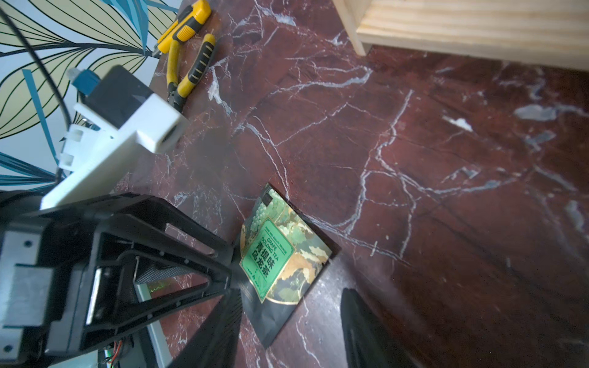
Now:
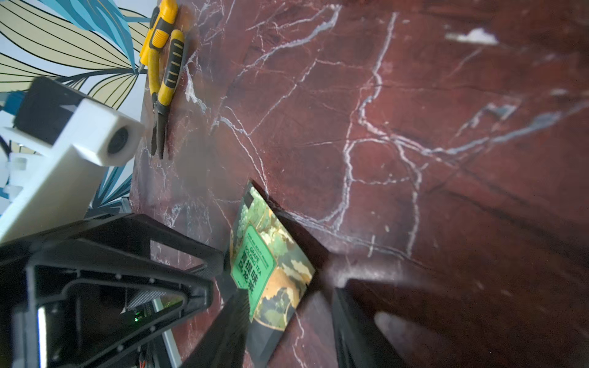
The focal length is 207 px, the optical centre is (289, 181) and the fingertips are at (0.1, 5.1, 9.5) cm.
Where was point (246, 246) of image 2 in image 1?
[263, 237]
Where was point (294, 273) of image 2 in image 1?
[312, 256]
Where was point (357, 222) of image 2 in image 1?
[365, 230]
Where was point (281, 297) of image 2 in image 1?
[297, 277]
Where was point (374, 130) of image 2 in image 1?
[386, 166]
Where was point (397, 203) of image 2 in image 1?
[396, 220]
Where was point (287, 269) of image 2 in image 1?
[305, 253]
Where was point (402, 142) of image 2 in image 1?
[406, 179]
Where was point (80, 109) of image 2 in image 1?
[148, 101]
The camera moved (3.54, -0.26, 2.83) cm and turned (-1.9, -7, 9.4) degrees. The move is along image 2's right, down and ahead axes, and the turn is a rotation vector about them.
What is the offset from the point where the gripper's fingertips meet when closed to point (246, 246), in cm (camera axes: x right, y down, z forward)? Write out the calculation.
Match in image 1: (263, 237)
Lens distortion: small
With the camera's turn undone = (263, 237) rotated by (1.9, 7, -9.4) degrees = (297, 231)
Disparity in x = 297 - 246 = 51 px
Pixels from centre = 297 - 289 = 8 px
Depth = (focal length * move right - pixels from centre * move ahead) / disparity = (207 * 3.54 - 8 * 2.83) / 51 = (732.78 - 22.64) / 51 = 710.14 / 51 = 13.9 cm
Right of the camera ≈ -2.9 cm
Down from the camera ≈ 4.1 cm
Offset = (right, down, depth) - fingertips = (-2.9, 4.1, 13.9) - (0.1, 5.1, 9.5) = (-3.0, -1.0, 4.4) cm
Between the fingers? no
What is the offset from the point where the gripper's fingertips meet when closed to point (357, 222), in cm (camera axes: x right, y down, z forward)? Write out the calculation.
Match in image 1: (365, 230)
Lens distortion: small
With the camera's turn undone = (365, 230) rotated by (1.9, 7, -9.4) degrees = (401, 210)
Disparity in x = 401 - 357 = 44 px
Pixels from centre = 401 - 289 = 112 px
Depth = (focal length * move right - pixels from centre * move ahead) / disparity = (207 * 3.54 - 112 * 2.83) / 44 = (732.78 - 316.96) / 44 = 415.82 / 44 = 9.5 cm
Right of the camera = (x - centre x) * depth / focal length = (357 - 289) * 9.5 / 207 = 3.1 cm
Down from the camera = (y - centre y) * depth / focal length = (222 - 181) * 9.5 / 207 = 1.9 cm
Offset = (right, down, depth) - fingertips = (3.1, 1.9, 9.5) - (0.1, 5.1, 9.5) = (3.0, -3.2, 0.0) cm
Between the fingers? no
